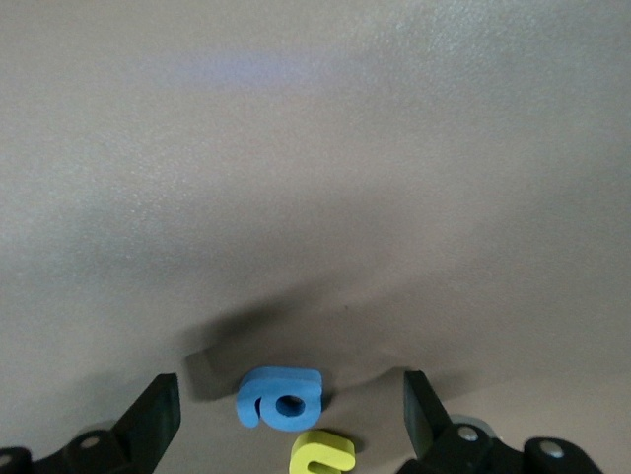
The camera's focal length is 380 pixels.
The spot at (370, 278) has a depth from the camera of 0.140 metres.
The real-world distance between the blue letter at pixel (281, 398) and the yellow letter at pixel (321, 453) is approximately 0.027 metres.
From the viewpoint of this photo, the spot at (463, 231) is 0.134 metres away.
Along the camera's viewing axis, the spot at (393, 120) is 0.126 metres out.
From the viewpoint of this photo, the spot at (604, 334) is 0.142 metres away.
